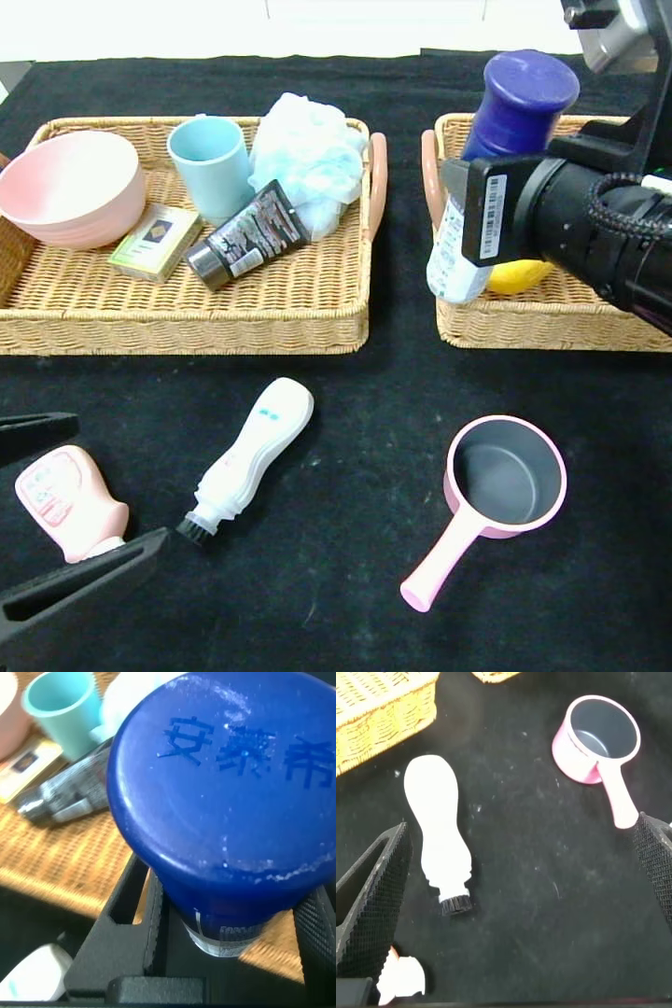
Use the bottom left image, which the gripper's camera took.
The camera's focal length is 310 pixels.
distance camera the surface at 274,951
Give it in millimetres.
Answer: The camera is 209mm from the surface at 274,951.
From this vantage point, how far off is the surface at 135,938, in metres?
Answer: Looks like 0.089m.
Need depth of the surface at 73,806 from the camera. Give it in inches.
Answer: That's 13.6in.
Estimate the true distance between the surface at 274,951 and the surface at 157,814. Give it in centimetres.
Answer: 18.3cm or so.
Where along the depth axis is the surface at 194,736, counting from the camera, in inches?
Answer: Roughly 2.9in.
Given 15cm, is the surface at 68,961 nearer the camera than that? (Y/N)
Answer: N
